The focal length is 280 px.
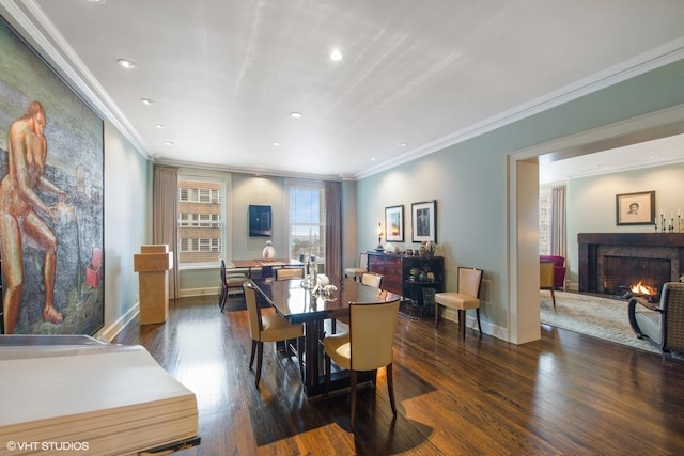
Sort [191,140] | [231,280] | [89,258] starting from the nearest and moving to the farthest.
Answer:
[89,258] < [191,140] < [231,280]

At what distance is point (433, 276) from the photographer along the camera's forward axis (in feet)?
14.8

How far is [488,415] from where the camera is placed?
2.12 m

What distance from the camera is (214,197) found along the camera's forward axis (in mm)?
6453

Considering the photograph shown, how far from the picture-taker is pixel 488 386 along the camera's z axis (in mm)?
2527

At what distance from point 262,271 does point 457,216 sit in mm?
3726

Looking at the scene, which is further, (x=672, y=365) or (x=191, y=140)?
(x=191, y=140)

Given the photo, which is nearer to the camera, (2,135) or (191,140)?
(2,135)

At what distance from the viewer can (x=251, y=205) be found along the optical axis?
21.7 feet

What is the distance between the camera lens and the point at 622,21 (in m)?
1.99

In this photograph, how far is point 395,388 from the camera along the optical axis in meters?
2.52

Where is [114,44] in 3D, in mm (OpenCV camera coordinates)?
(-1791, -1450, 2227)

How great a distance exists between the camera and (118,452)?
54 cm

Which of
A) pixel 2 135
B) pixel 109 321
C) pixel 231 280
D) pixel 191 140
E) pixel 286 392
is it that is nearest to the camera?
pixel 2 135

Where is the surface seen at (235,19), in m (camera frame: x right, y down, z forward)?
(-0.74, -1.45, 1.96)

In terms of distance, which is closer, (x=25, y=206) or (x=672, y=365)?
(x=25, y=206)

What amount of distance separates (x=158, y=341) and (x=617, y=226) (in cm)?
911

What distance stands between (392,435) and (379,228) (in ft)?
14.6

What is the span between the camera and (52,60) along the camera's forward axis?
2.27m

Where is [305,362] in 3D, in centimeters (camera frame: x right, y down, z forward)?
(-33, 120, 252)

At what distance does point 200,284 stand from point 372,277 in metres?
4.46

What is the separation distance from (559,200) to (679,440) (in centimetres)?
680

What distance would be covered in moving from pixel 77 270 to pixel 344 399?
110 inches
